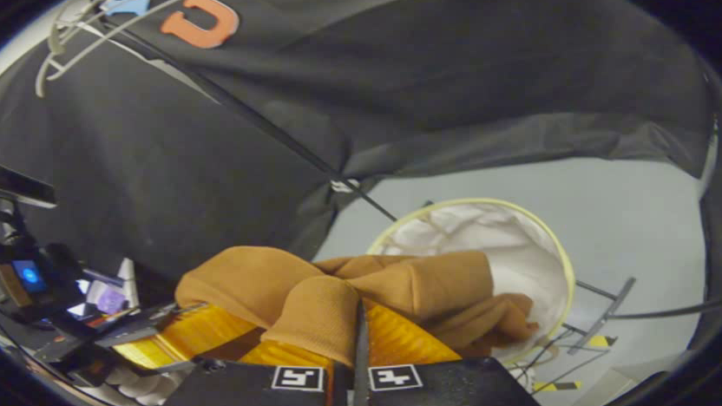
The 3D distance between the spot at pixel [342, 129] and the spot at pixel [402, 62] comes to 0.360 meters.
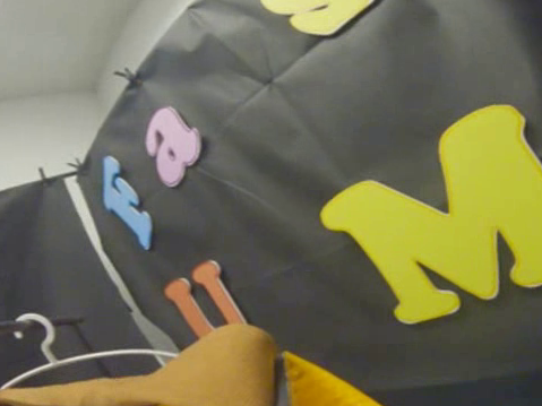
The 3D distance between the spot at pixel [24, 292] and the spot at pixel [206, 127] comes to 0.921 meters.
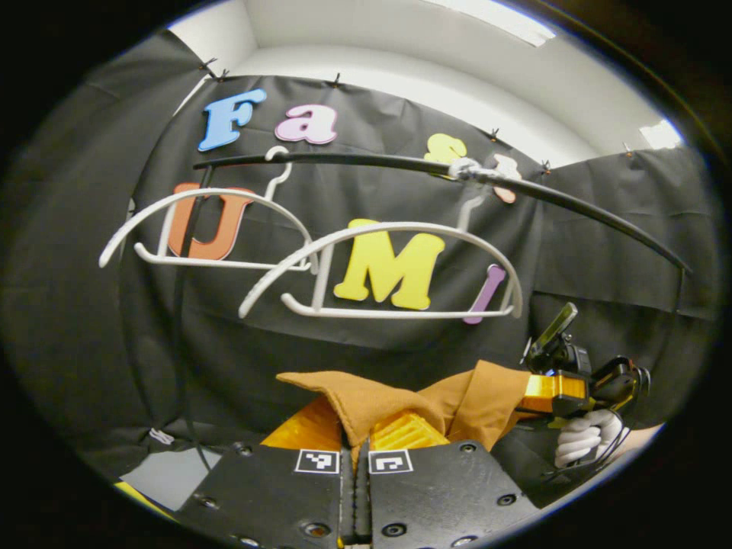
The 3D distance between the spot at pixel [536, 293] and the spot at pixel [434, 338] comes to 0.501 meters.
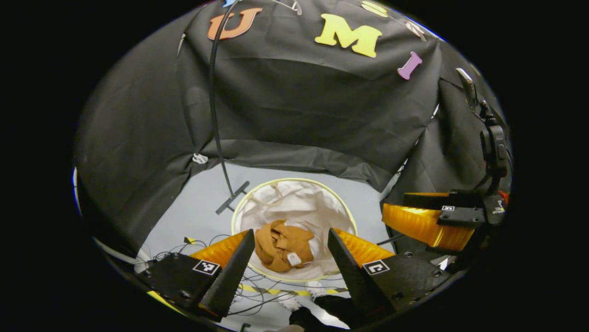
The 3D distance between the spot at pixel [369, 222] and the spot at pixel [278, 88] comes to 1.025 meters.
